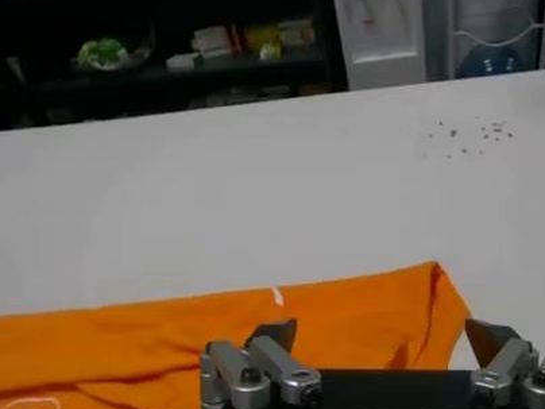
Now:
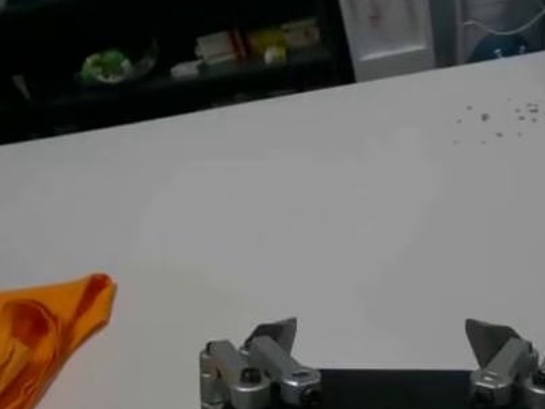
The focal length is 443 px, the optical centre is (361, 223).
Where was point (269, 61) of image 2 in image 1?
[263, 58]
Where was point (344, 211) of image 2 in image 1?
[318, 214]
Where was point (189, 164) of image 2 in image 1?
[179, 161]
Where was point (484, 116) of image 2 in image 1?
[456, 133]
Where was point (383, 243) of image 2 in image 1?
[350, 246]
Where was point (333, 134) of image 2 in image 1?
[315, 141]
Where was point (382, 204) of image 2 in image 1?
[353, 210]
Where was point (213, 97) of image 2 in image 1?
[208, 90]
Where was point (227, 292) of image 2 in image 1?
[207, 283]
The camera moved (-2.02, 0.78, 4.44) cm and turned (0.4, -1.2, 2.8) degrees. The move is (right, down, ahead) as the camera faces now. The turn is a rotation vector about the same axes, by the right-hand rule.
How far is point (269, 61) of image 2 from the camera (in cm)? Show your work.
Same point in image 1: (263, 58)
Lens distortion: small
Without the rotation = (263, 58) rotated by (-0.4, 1.2, -2.8) degrees = (265, 67)
Disparity in y = 67 − 61 = 6 px, too small to triangulate
Depth by eye ≈ 172.3 cm
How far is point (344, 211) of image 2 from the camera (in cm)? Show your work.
Same point in image 1: (318, 214)
Lens distortion: small
Without the rotation = (318, 214) rotated by (-0.4, 1.2, -2.8) degrees = (327, 219)
Disparity in x = 327 − 344 = -17 px
Pixels from centre = 327 − 361 = -34 px
Depth = (focal length × move right − pixels from centre × move ahead) ÷ disparity = (443 × (-2.02) − (-34) × 4.44) ÷ (-17) = (-894.86 − (-150.96)) ÷ (-17) = -743.9 ÷ (-17) = 43.8 cm
